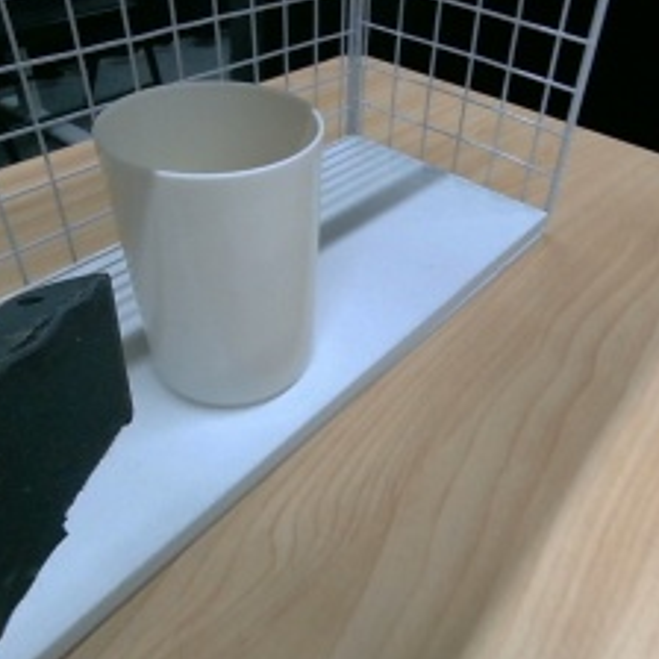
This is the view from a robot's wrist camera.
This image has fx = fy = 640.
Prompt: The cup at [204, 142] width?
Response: Roughly 6.2 centimeters.

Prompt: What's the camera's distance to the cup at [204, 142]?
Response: Depth: 24.1 centimeters.

